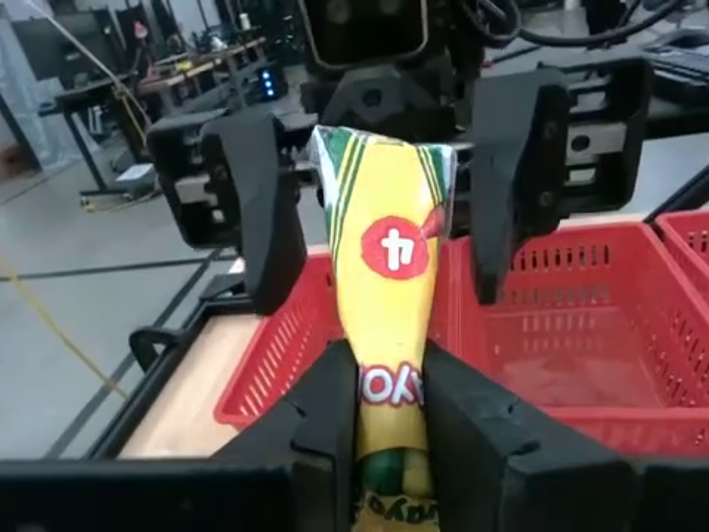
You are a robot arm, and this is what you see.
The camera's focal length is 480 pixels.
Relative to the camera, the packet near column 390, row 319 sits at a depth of 93 mm.
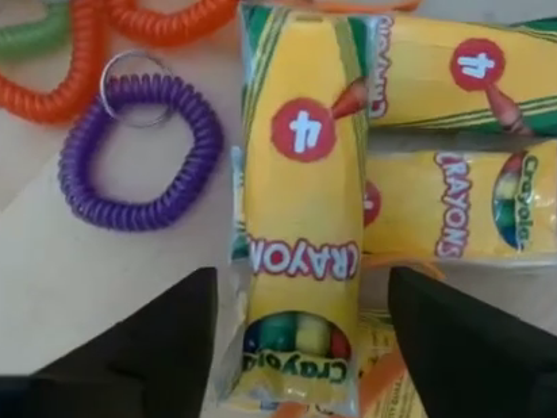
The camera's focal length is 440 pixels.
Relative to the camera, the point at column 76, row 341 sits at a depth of 142 mm.
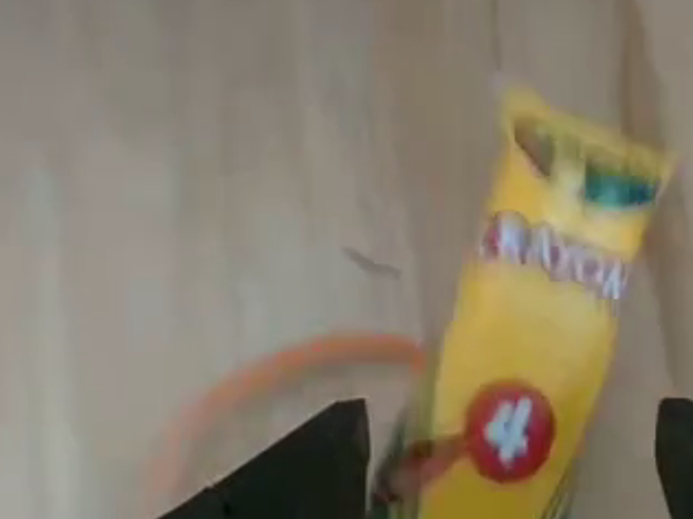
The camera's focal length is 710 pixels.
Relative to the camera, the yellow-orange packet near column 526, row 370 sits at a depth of 104 mm.
